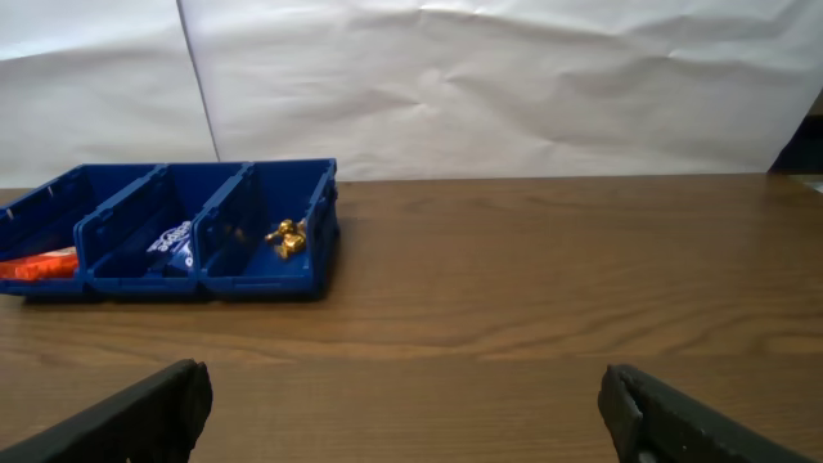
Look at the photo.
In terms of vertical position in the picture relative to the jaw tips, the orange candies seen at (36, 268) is further up.
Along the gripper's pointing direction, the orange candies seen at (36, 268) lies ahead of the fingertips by 24 cm.
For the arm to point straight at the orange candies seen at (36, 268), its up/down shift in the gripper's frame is 13 cm down.
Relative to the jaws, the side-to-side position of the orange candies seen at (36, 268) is 34 cm left.
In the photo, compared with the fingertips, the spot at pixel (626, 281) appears higher.
